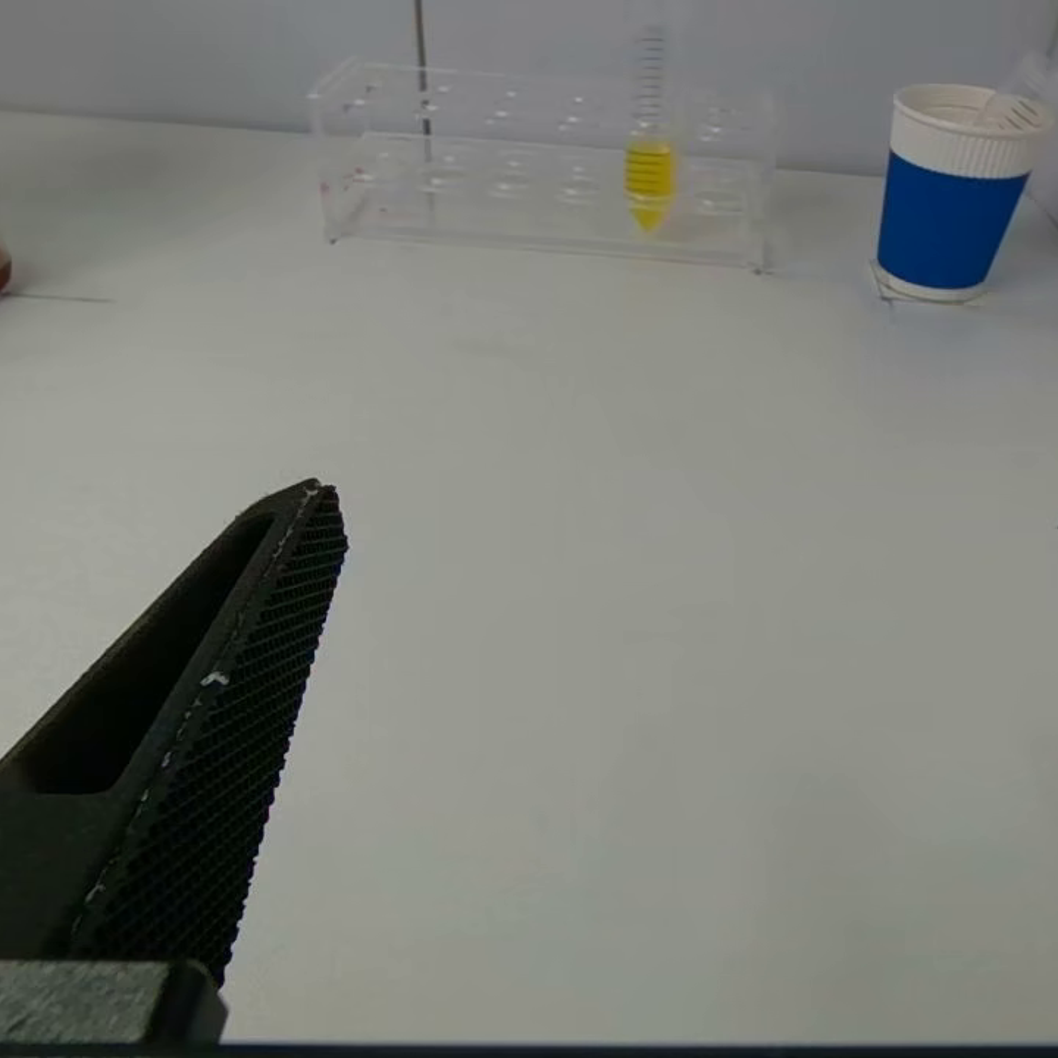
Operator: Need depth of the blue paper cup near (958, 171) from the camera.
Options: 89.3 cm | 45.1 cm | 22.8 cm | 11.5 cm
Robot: 45.1 cm
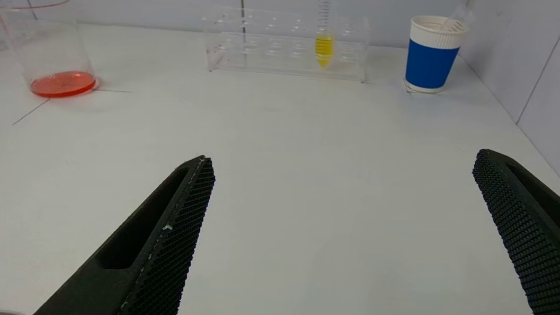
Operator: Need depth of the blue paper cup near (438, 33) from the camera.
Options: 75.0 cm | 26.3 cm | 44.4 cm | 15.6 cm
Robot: 44.4 cm
